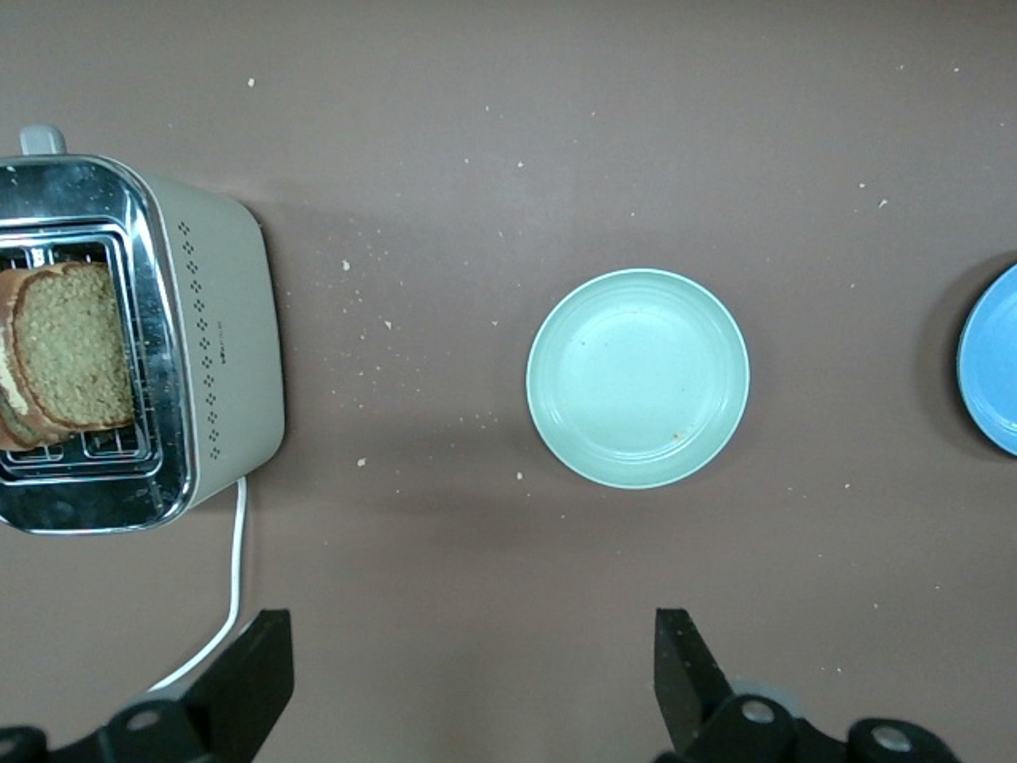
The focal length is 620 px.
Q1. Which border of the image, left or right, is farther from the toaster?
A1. right

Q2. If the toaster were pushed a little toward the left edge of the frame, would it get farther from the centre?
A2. yes

